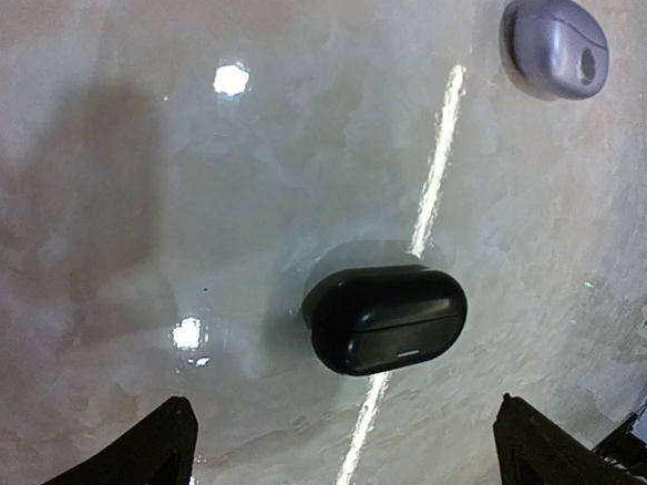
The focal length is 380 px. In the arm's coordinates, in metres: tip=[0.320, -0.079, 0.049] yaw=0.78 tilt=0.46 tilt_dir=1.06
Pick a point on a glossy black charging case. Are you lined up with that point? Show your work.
Glossy black charging case: pixel (375, 320)
Going straight down, the gripper lands at: (286, 332)
Gap right in the image ≈ 0.025 m
Gap up in the image ≈ 0.011 m
Image right, in the arm's axes = (cos(yaw), sin(yaw)) = (cos(0.78), sin(0.78)) = (0.711, 0.703)
Image up, in the arm's axes = (-sin(yaw), cos(yaw)) = (-0.703, 0.711)
Move = gap right * image right + gap up * image up = 0.025 * (0.711, 0.703) + 0.011 * (-0.703, 0.711) = (0.010, 0.025) m
Target = tip + move = (0.320, -0.079) + (0.010, 0.025) = (0.330, -0.054) m
Distance to move = sqrt(0.010^2 + 0.025^2) = 0.027 m
Lined up (within 0.02 m)? 0.027 >= 0.02, so no
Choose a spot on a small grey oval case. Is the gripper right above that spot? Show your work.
Small grey oval case: pixel (560, 43)
Going straight down, the gripper lands at: (286, 332)
Gap right in the image ≈ 0.113 m
Gap up in the image ≈ 0.114 m
Image right, in the arm's axes = (cos(yaw), sin(yaw)) = (cos(0.78), sin(0.78)) = (0.711, 0.703)
Image up, in the arm's axes = (-sin(yaw), cos(yaw)) = (-0.703, 0.711)
Move = gap right * image right + gap up * image up = 0.113 * (0.711, 0.703) + 0.114 * (-0.703, 0.711) = (0.000, 0.160) m
Target = tip + move = (0.320, -0.079) + (0.000, 0.160) = (0.320, 0.081) m
Distance to move = sqrt(0.000^2 + 0.160^2) = 0.160 m
Lined up (within 0.02 m)? 0.160 >= 0.02, so no
